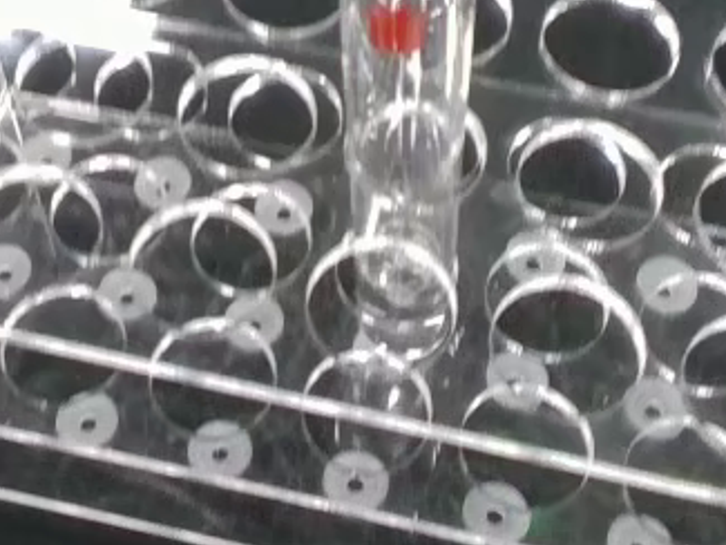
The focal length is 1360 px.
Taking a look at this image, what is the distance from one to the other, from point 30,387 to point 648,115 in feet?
0.382

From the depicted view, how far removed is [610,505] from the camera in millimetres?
237

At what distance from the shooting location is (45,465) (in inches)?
9.29

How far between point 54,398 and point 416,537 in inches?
2.64

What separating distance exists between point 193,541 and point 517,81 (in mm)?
95

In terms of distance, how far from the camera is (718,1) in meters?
0.202

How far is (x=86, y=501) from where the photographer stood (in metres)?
0.234

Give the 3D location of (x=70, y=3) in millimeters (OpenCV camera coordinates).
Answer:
(-45, -42, 208)

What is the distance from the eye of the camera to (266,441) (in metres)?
0.238

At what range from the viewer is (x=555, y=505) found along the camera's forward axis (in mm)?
236

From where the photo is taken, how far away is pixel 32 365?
0.242 m

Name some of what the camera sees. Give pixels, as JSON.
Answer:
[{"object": "tube", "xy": [405, 39]}, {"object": "clear rack", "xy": [101, 396]}]

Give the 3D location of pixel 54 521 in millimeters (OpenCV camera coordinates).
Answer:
(-53, 43, 233)

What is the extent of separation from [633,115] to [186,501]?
10.0 centimetres

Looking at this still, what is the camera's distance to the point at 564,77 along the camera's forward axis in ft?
0.651
